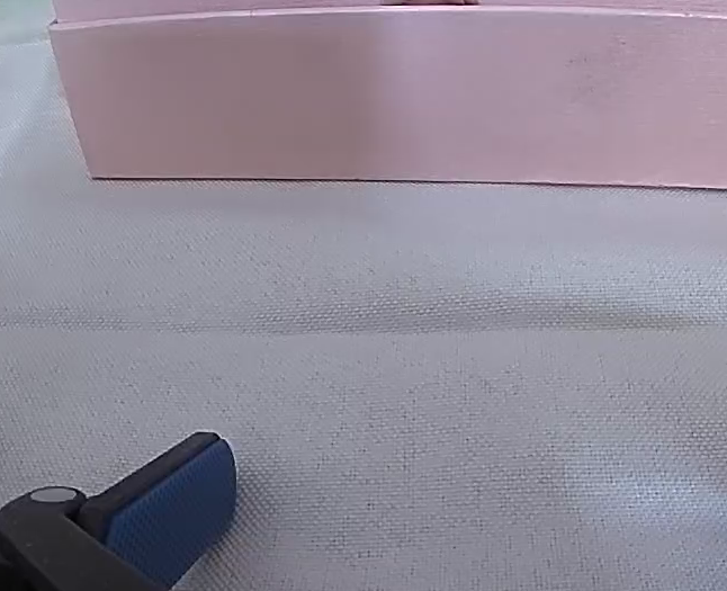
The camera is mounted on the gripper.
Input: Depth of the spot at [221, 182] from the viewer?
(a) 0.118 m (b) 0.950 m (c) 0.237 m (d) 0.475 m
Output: c
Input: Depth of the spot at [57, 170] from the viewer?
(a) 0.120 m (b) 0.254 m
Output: b
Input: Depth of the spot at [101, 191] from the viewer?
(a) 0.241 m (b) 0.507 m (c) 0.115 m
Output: a
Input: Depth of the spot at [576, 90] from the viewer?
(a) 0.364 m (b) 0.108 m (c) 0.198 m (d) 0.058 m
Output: c
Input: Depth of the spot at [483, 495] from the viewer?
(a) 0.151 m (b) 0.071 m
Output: a
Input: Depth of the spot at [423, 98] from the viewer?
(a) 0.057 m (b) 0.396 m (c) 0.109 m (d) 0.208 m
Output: d
